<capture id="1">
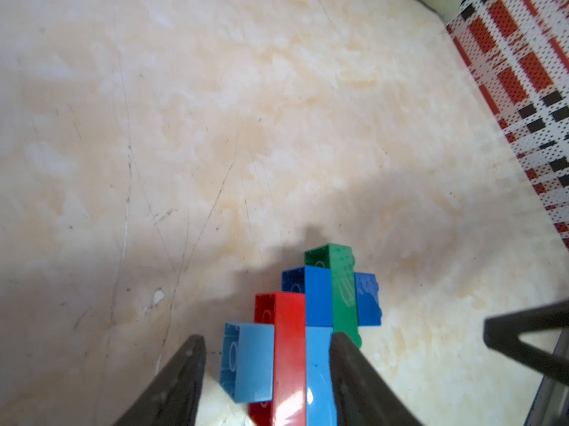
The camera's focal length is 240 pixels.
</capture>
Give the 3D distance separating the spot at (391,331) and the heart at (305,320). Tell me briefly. Best guess: 0.107m.
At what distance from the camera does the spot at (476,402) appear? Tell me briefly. It's roughly 0.231m from the lens.
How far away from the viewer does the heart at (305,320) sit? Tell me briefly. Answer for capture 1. 0.138m, roughly.
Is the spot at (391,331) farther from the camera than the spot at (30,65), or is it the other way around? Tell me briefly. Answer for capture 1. That would be the spot at (391,331).
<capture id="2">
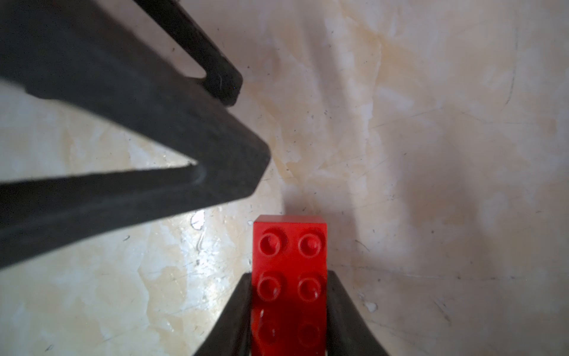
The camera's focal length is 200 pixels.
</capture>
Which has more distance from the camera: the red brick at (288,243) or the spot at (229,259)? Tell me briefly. The farther one is the spot at (229,259).
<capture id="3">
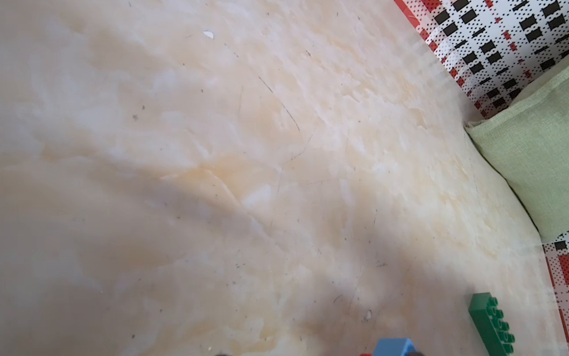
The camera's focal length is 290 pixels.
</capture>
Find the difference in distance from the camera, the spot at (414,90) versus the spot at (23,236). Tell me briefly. Close to 0.291m.
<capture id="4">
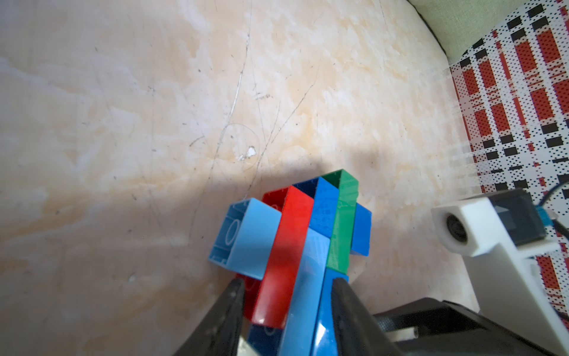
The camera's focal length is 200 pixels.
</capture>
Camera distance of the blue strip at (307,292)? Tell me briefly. 0.104m.
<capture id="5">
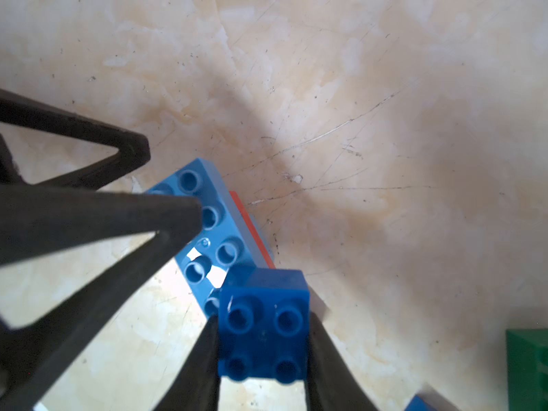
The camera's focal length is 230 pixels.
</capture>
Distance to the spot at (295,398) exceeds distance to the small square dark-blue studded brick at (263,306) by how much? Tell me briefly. Just about 0.088m.
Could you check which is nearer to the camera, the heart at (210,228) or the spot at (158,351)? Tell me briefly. I'd say the heart at (210,228).
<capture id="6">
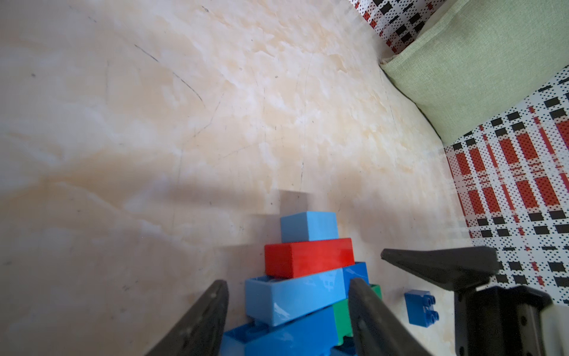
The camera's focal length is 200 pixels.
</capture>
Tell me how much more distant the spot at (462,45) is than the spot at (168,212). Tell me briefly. By about 0.241m.
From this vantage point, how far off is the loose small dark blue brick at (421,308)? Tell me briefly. 0.232m.
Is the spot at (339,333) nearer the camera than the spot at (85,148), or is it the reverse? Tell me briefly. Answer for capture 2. The spot at (339,333) sits closer.
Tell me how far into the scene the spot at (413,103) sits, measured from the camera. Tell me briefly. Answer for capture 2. Around 0.127m.
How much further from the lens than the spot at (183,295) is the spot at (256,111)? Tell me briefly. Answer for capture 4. The spot at (256,111) sits 0.046m further back.
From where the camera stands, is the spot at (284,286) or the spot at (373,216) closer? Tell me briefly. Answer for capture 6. The spot at (284,286) is the nearer one.
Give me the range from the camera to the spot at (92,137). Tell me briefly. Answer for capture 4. It's roughly 0.091m from the lens.
